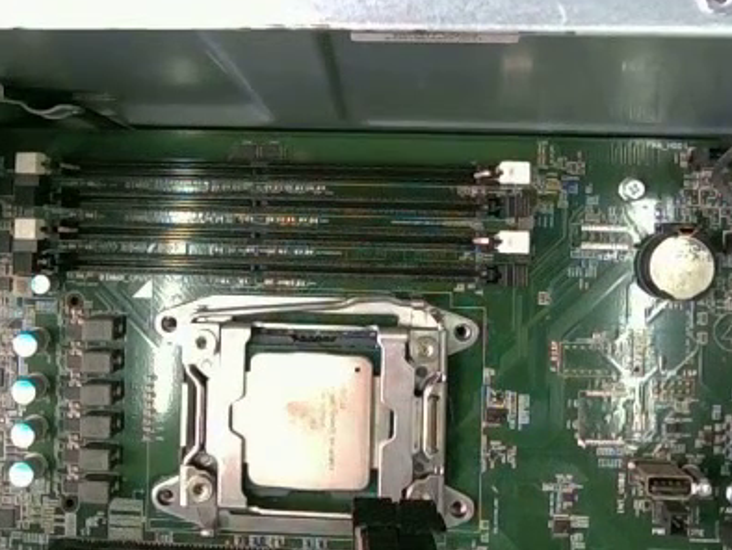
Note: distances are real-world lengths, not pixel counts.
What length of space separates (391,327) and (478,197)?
49 mm

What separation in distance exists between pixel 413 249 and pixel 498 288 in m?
0.030

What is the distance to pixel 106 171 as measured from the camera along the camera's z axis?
234mm

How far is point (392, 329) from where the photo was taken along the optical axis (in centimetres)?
23.1

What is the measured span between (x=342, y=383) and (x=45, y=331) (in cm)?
9.9

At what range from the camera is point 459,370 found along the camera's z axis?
0.783ft

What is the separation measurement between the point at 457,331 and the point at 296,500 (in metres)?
0.074

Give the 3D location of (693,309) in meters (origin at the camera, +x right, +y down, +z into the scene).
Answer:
(0.103, 0.011, 0.237)

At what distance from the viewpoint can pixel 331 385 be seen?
231mm

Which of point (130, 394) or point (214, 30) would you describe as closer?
point (214, 30)

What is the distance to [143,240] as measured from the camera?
0.236 metres

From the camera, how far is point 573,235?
0.236 metres

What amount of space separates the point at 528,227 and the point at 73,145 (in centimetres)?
14.8

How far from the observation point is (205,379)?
23.6 cm

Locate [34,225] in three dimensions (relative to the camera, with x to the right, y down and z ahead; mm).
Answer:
(-101, -15, 219)

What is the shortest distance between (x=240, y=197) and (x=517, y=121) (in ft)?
0.293

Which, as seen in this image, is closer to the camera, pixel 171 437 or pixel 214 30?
pixel 214 30

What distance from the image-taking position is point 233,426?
0.235m

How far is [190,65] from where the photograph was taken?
16.9 cm

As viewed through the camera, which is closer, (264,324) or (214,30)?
(214,30)

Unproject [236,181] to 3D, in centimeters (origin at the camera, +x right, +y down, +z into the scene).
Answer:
(-4.2, -3.0, 23.4)
